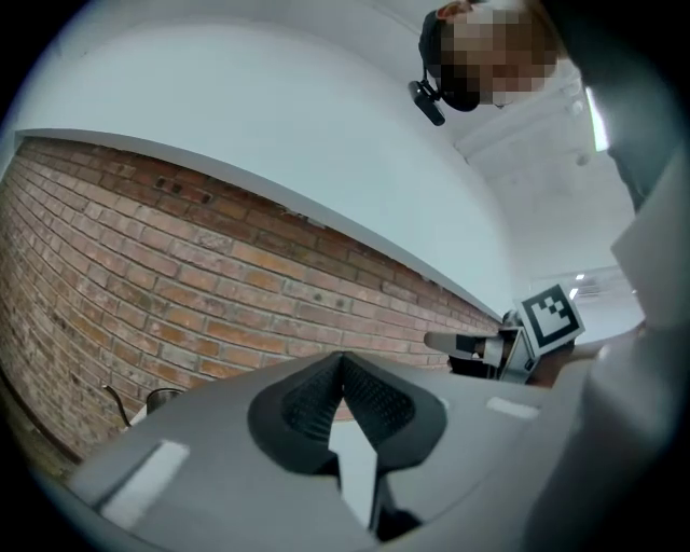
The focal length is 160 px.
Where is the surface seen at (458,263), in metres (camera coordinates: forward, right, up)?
(0.745, 0.594, 0.062)

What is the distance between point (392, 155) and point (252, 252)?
0.665 metres

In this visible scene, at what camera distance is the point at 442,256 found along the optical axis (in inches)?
26.15

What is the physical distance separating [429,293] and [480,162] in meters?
1.862

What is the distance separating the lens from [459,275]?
739 mm

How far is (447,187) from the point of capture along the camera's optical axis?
32.02 inches

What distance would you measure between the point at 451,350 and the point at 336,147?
603mm

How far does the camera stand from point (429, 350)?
0.775m

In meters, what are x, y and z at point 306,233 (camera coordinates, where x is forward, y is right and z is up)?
(0.527, -0.125, 0.141)

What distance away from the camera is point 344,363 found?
0.099 m

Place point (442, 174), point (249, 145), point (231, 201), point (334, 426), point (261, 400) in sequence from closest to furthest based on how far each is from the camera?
point (261, 400) < point (249, 145) < point (231, 201) < point (334, 426) < point (442, 174)

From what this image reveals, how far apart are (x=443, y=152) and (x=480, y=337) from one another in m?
1.354

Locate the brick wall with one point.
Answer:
[162, 270]

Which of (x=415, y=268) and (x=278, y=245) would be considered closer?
(x=278, y=245)

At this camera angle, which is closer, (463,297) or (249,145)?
(249,145)

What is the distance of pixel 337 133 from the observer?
1.505 ft

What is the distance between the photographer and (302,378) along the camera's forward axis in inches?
2.73

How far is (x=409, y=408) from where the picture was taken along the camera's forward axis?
52 mm
